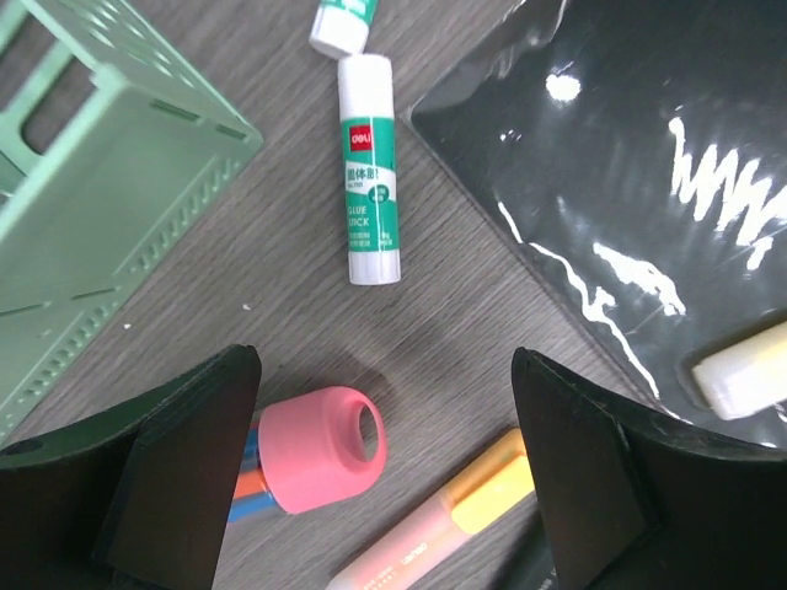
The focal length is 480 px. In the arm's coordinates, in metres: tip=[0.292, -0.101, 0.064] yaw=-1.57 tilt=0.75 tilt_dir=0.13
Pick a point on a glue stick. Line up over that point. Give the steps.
Glue stick: pixel (364, 74)
Going straight down, the gripper lands at: (399, 325)
Offset right in the picture ≈ -0.011 m
Offset up in the picture ≈ 0.093 m
Picture right, in the arm's axes = (cos(yaw), sin(yaw)) = (cos(-1.57), sin(-1.57)) = (0.001, -1.000)
Picture up, in the arm's axes = (-sin(yaw), cos(yaw)) = (1.000, 0.001)
Move = offset right · picture right + offset up · picture up = -0.011 · (0.001, -1.000) + 0.093 · (1.000, 0.001) = (0.093, 0.011) m
Goal = tip + move = (0.292, -0.101) + (0.093, 0.011) = (0.385, -0.090) m
Length of the move = √(0.093² + 0.011²) = 0.094 m
Lined up before the move (within 0.02 m)? 0.094 ≥ 0.02, so no
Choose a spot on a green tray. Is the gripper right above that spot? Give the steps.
Green tray: pixel (94, 209)
Going straight down, the gripper lands at: (399, 325)
Offset right in the picture ≈ -0.080 m
Offset up in the picture ≈ 0.044 m
Picture right, in the arm's axes = (cos(yaw), sin(yaw)) = (cos(-1.57), sin(-1.57)) = (0.001, -1.000)
Picture up, in the arm's axes = (-sin(yaw), cos(yaw)) = (1.000, 0.001)
Move = offset right · picture right + offset up · picture up = -0.080 · (0.001, -1.000) + 0.044 · (1.000, 0.001) = (0.044, 0.080) m
Goal = tip + move = (0.292, -0.101) + (0.044, 0.080) = (0.336, -0.021) m
Length of the move = √(0.044² + 0.080²) = 0.091 m
Lined up (within 0.02 m)? 0.091 ≥ 0.02, so no
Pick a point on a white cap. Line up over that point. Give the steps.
White cap: pixel (340, 33)
Going straight down, the gripper lands at: (399, 325)
Offset right in the picture ≈ -0.019 m
Offset up in the picture ≈ 0.106 m
Picture right, in the arm's axes = (cos(yaw), sin(yaw)) = (cos(-1.57), sin(-1.57)) = (0.001, -1.000)
Picture up, in the arm's axes = (-sin(yaw), cos(yaw)) = (1.000, 0.001)
Move = offset right · picture right + offset up · picture up = -0.019 · (0.001, -1.000) + 0.106 · (1.000, 0.001) = (0.106, 0.019) m
Goal = tip + move = (0.292, -0.101) + (0.106, 0.019) = (0.398, -0.082) m
Length of the move = √(0.106² + 0.019²) = 0.108 m
Lined up before the move (within 0.02 m)? 0.108 ≥ 0.02, so no
